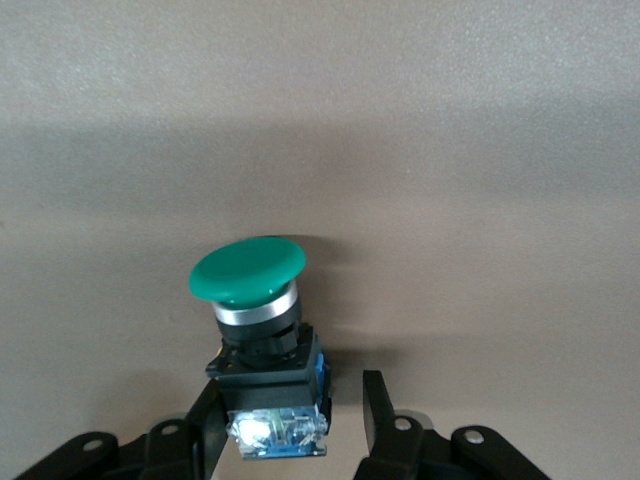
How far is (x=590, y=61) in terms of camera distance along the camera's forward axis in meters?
0.119

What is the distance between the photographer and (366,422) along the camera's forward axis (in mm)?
144

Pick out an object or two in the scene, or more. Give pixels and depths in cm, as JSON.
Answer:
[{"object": "green button", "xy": [261, 330], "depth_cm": 12.6}]

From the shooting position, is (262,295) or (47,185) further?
(47,185)

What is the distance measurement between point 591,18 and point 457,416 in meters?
0.151

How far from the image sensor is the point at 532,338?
0.150 m

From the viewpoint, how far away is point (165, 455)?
0.325ft

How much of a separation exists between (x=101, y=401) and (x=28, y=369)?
3.5 centimetres

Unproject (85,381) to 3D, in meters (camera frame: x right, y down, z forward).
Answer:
(-0.107, 0.062, 0.172)

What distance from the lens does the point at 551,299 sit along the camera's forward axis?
14.5 centimetres

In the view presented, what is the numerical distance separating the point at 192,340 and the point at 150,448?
5.9 cm

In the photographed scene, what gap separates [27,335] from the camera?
0.546 ft

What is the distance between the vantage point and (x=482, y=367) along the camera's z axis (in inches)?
6.14

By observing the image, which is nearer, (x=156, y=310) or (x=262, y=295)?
(x=262, y=295)

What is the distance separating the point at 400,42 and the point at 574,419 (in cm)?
16.4

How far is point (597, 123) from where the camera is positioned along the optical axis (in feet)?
0.407

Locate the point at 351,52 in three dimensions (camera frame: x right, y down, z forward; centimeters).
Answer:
(0.9, -6.1, 12.3)
